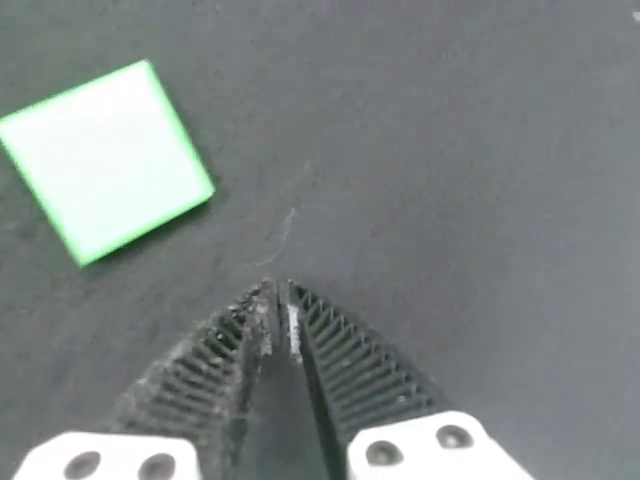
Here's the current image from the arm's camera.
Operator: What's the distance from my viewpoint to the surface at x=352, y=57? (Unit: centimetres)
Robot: 14.7cm, roughly.
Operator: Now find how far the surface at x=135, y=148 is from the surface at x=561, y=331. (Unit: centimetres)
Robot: Best guess: 17.7cm.
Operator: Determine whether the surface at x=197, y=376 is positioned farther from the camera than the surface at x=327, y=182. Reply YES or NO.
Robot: NO
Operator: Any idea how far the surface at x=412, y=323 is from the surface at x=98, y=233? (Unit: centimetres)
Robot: Roughly 10.6cm in a straight line.
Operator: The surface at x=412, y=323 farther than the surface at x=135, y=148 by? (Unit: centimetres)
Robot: The surface at x=412, y=323 is 4.6cm farther back.
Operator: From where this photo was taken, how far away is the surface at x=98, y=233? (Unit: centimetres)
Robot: 11.4cm or so.
